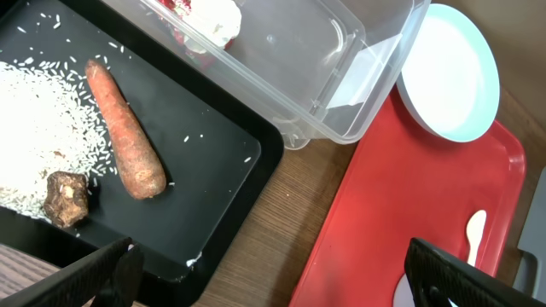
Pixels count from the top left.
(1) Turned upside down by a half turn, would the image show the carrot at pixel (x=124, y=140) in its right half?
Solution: yes
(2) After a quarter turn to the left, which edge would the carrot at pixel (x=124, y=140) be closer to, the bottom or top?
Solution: bottom
